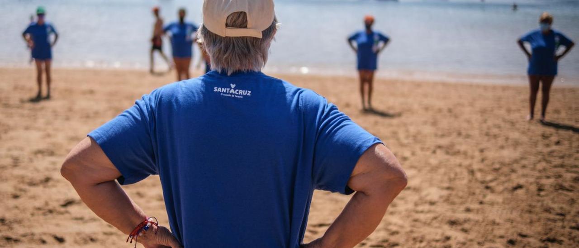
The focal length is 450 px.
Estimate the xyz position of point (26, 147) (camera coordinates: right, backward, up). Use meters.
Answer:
(-3.97, -6.78, -0.35)

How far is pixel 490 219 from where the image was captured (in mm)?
4773

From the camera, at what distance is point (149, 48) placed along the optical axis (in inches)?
866

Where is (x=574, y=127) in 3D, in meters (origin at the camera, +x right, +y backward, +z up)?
(5.36, -8.45, -0.07)

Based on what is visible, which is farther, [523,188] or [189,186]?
[523,188]

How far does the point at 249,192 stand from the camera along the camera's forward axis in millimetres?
1405

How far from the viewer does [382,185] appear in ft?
4.47

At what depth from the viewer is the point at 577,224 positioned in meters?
4.62

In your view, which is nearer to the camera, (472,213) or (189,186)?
(189,186)

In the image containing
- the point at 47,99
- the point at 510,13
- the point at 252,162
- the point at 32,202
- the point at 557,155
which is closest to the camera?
the point at 252,162

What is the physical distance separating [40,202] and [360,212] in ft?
15.2

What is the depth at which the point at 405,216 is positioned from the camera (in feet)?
16.0

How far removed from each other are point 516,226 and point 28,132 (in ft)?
24.2

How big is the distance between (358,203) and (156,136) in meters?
0.69

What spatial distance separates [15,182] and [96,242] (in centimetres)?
205

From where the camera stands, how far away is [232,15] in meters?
1.42

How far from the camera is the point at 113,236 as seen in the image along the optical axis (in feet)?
14.1

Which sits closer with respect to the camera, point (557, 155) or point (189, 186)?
point (189, 186)

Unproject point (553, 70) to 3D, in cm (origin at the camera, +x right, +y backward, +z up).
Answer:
(507, -860, 102)

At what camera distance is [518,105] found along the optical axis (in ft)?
35.3

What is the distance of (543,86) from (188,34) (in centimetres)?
742

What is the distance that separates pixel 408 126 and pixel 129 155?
25.4 ft

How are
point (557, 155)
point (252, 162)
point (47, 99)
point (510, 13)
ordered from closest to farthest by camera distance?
1. point (252, 162)
2. point (557, 155)
3. point (47, 99)
4. point (510, 13)
